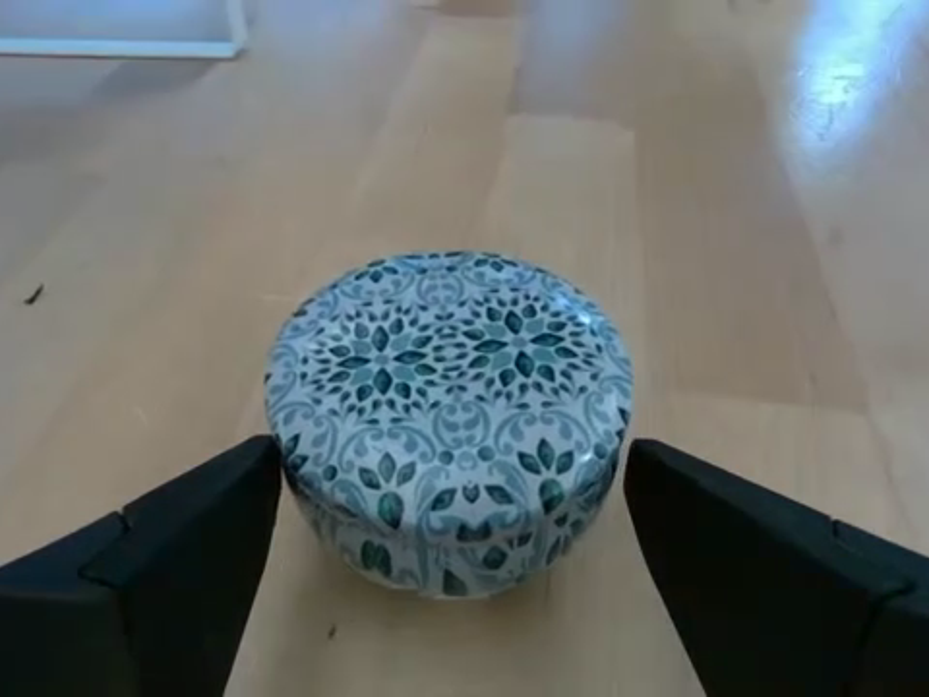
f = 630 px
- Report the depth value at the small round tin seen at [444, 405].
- about 97 millimeters
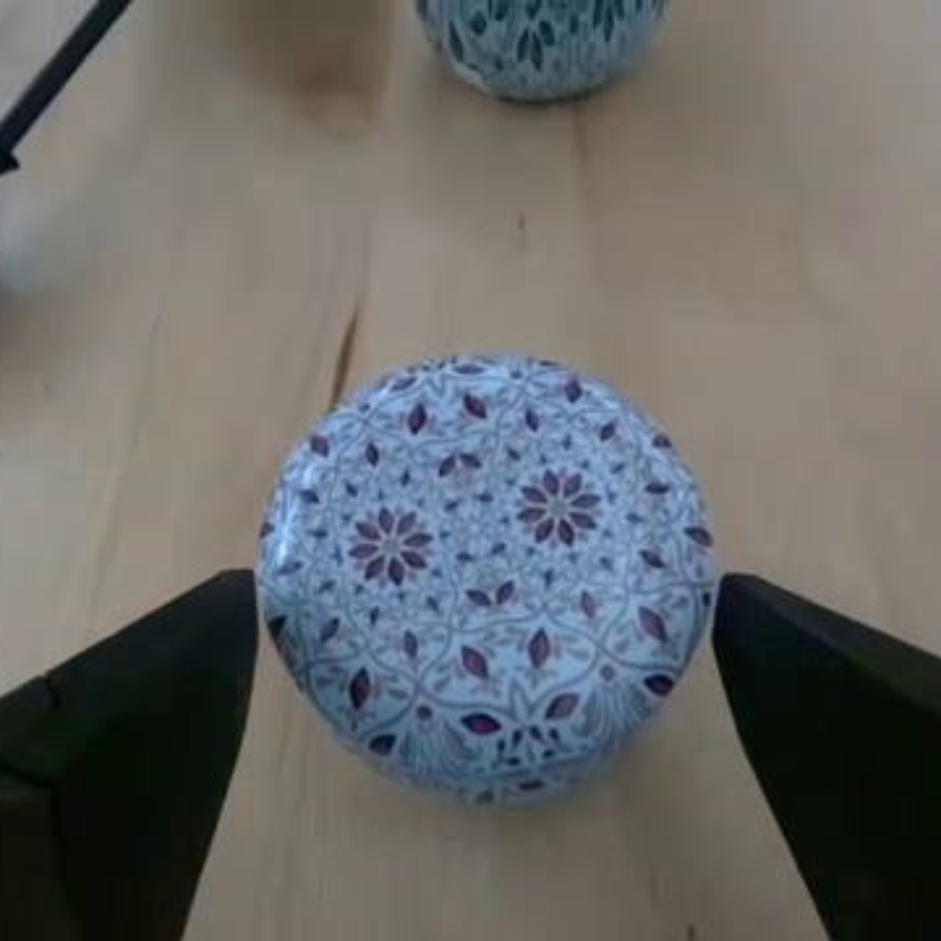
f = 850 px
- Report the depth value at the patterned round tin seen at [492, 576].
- about 98 millimeters
